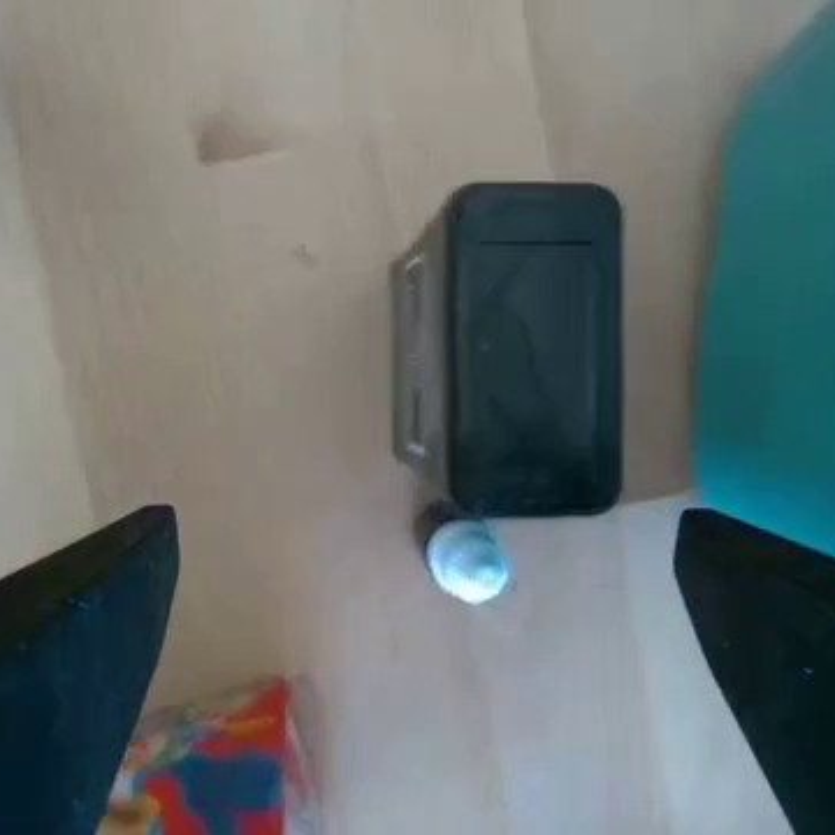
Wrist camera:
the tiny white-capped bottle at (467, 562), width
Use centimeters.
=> The tiny white-capped bottle at (467, 562): about 1.8 cm.
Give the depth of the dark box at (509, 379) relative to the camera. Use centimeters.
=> Around 12.5 cm.
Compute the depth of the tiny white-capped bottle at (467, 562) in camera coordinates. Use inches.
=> Roughly 6.8 in from the viewpoint.
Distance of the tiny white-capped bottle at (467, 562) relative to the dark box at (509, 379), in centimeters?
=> About 6.3 cm, straight-line.
